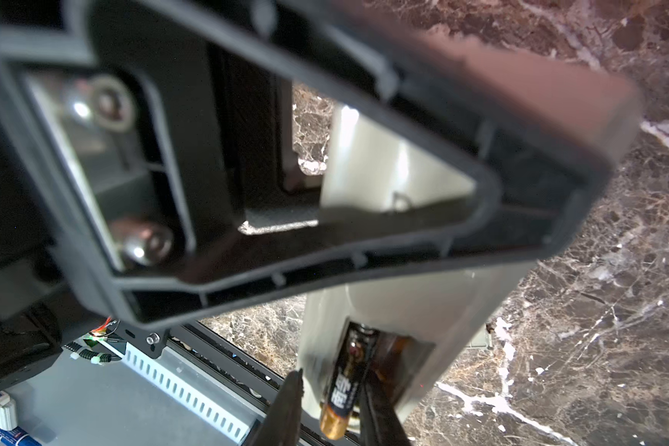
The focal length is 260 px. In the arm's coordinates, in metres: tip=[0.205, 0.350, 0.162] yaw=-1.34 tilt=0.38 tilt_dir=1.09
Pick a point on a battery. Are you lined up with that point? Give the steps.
Battery: at (358, 347)
Spot straight below the gripper: (325, 384)
Error right in the picture ≈ 0.014 m
Error up in the picture ≈ 0.024 m
Picture right, in the arm's axes = (cos(yaw), sin(yaw)) = (cos(-1.34), sin(-1.34)) = (0.229, -0.973)
Picture up, in the arm's axes = (-sin(yaw), cos(yaw)) = (0.973, 0.229)
Move = error right × picture right + error up × picture up = 0.014 × (0.229, -0.973) + 0.024 × (0.973, 0.229) = (0.027, -0.008) m
Target = tip + move = (0.205, 0.350) + (0.027, -0.008) = (0.232, 0.342) m
Distance to move = √(0.027² + (-0.008)²) = 0.028 m
Lined up (within 0.02 m)? 0.028 ≥ 0.02, so no
